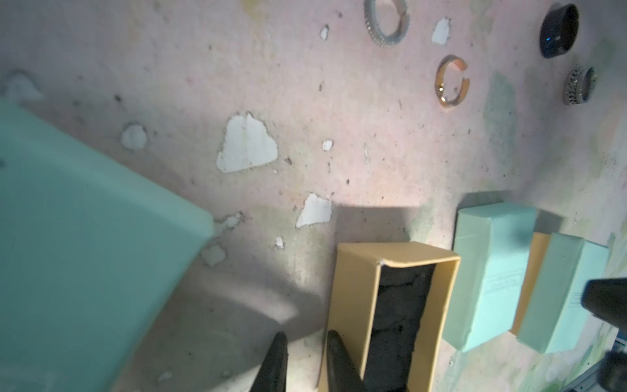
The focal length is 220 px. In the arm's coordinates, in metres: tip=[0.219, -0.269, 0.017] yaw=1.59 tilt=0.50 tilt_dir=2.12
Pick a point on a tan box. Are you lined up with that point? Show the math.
Tan box: pixel (362, 259)
Spot straight below the gripper: (303, 329)
Offset right in the picture ≈ 0.017 m
Offset up in the picture ≈ 0.036 m
Picture right, in the arm's axes = (cos(yaw), sin(yaw)) = (cos(1.59), sin(1.59)) = (-0.019, 1.000)
Picture up, in the arm's axes = (-sin(yaw), cos(yaw)) = (-1.000, -0.019)
Move = offset right · picture right + offset up · picture up = 0.017 · (-0.019, 1.000) + 0.036 · (-1.000, -0.019) = (-0.036, 0.016) m
Target = tip + move = (0.219, -0.269) + (-0.036, 0.016) = (0.183, -0.253) m
Length of the move = √((-0.036)² + 0.016²) = 0.039 m
Lined up (within 0.02 m)? 0.039 ≥ 0.02, so no
